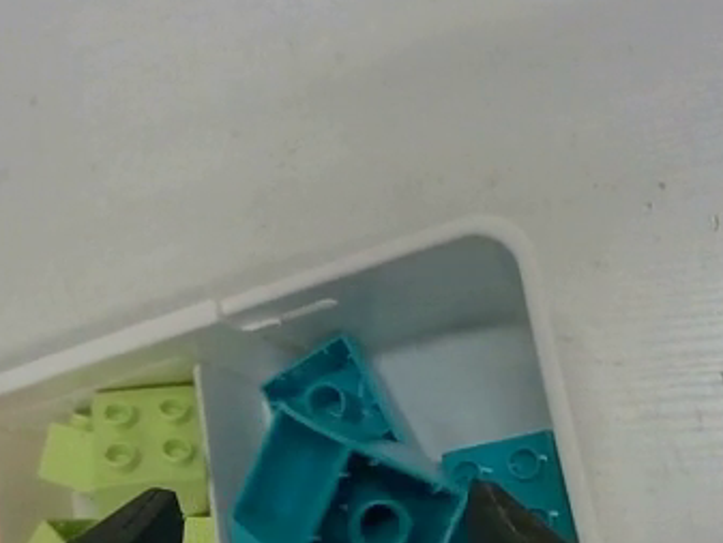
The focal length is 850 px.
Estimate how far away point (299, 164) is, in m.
0.300
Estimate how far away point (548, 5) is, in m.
0.269
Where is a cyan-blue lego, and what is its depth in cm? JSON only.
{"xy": [522, 464], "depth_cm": 22.7}
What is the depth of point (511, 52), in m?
0.272
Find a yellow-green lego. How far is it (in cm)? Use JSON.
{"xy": [144, 430], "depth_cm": 25.1}
